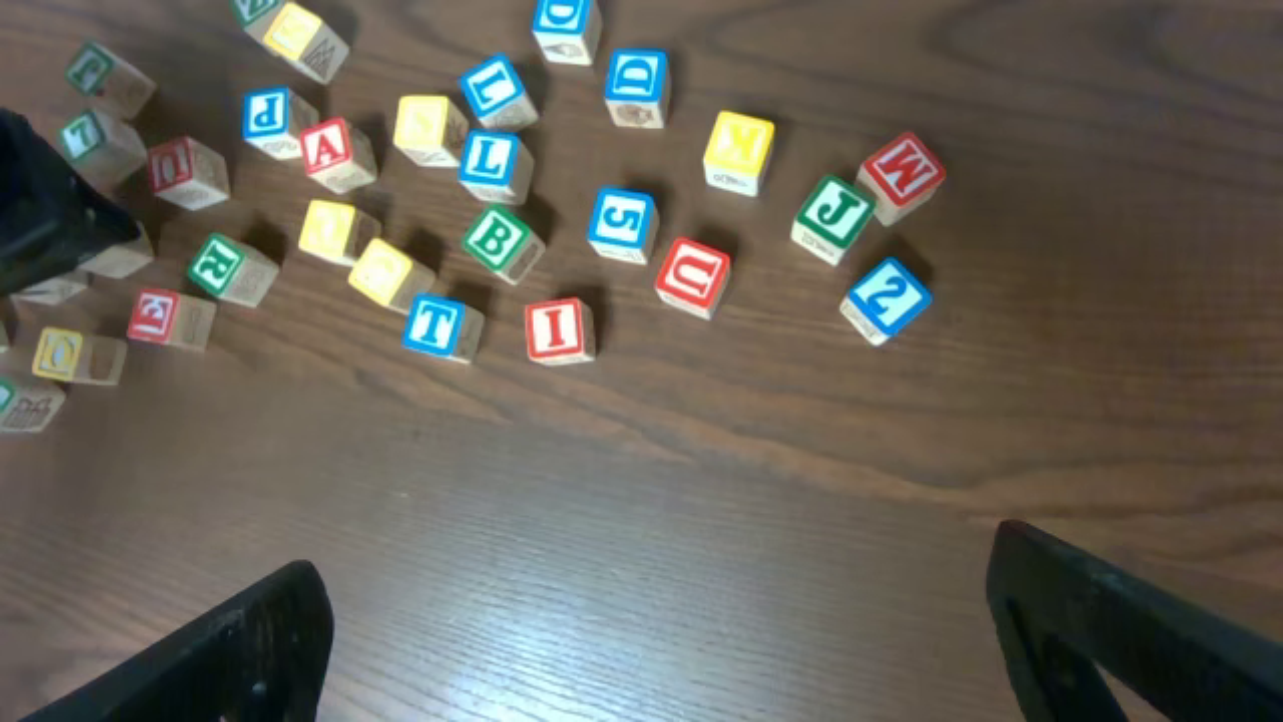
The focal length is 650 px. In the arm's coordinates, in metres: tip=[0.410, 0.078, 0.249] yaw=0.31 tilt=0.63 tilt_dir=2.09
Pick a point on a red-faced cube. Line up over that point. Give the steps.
Red-faced cube: pixel (692, 279)
Going straight down, the gripper lands at: (708, 511)
Gap right in the image: about -0.005 m
Gap up in the image: about 0.116 m
Image right, in the arm's axes = (cos(yaw), sin(yaw)) = (cos(0.31), sin(0.31)) = (0.952, 0.305)
Image up, in the arm's axes = (-sin(yaw), cos(yaw)) = (-0.305, 0.952)
Move = gap right * image right + gap up * image up = -0.005 * (0.952, 0.305) + 0.116 * (-0.305, 0.952) = (-0.040, 0.109) m
Goal = tip + move = (0.410, 0.078) + (-0.040, 0.109) = (0.370, 0.187) m
Distance to move = sqrt((-0.040)^2 + 0.109^2) = 0.116 m
Lined up to begin with (within 0.02 m)? 0.116 >= 0.02, so no
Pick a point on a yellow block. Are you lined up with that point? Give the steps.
Yellow block: pixel (742, 139)
Going straight down, the gripper lands at: (708, 511)
Gap right in the image: about 0.022 m
Gap up in the image: about 0.189 m
Image right, in the arm's axes = (cos(yaw), sin(yaw)) = (cos(0.31), sin(0.31)) = (0.952, 0.305)
Image up, in the arm's axes = (-sin(yaw), cos(yaw)) = (-0.305, 0.952)
Move = gap right * image right + gap up * image up = 0.022 * (0.952, 0.305) + 0.189 * (-0.305, 0.952) = (-0.037, 0.187) m
Goal = tip + move = (0.410, 0.078) + (-0.037, 0.187) = (0.373, 0.265) m
Distance to move = sqrt((-0.037)^2 + 0.187^2) = 0.191 m
Lined up (within 0.02 m)? 0.191 >= 0.02, so no
